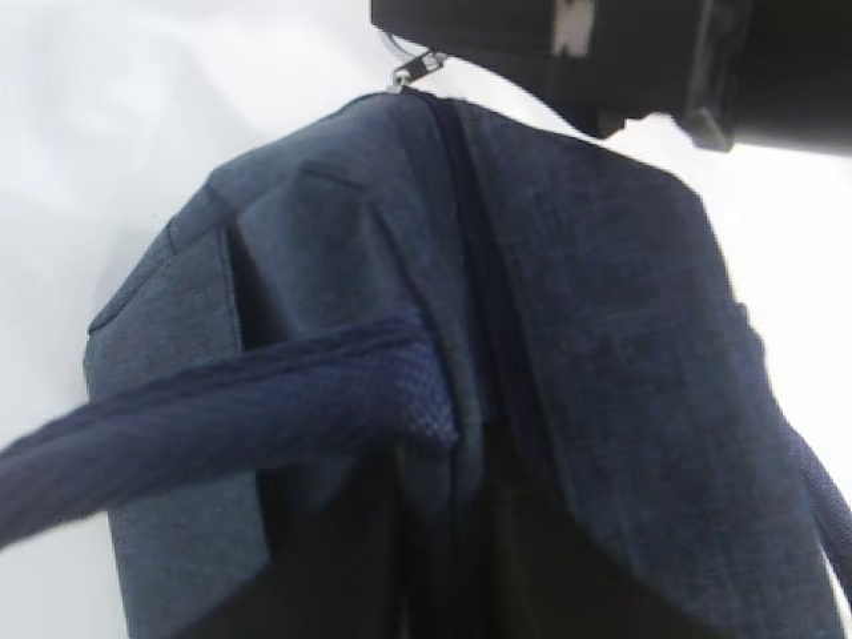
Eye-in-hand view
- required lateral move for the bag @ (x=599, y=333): Right.
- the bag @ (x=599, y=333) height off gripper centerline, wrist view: 0.033 m up.
